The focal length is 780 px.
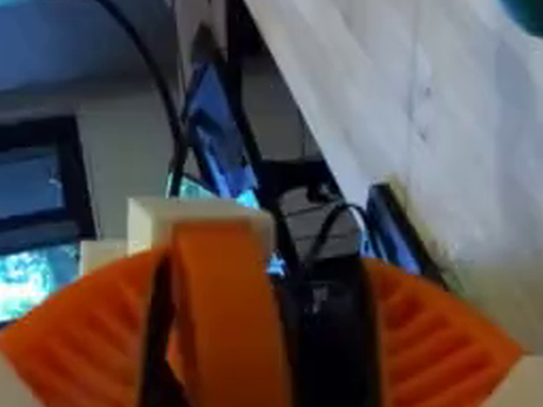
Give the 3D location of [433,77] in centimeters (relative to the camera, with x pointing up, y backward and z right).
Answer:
(6.4, -40.5, 8.2)

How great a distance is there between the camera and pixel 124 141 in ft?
11.482

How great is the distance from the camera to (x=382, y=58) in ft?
1.536

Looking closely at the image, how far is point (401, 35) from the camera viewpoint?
43.5cm

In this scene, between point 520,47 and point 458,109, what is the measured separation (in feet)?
0.211

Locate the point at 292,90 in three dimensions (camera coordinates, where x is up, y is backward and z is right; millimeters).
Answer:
(97, -678, 18)

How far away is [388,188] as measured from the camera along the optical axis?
0.489 meters

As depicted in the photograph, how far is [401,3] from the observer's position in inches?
16.87

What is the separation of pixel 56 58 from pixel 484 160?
121.04 inches

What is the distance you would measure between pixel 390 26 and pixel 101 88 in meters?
3.159

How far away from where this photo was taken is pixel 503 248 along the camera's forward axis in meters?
0.365

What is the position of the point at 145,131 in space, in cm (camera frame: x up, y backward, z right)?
(32.6, -352.2, -57.1)

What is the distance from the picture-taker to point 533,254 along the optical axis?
1.118 feet

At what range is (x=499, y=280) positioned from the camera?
373mm

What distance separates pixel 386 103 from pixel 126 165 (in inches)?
122.52

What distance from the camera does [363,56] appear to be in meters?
0.500
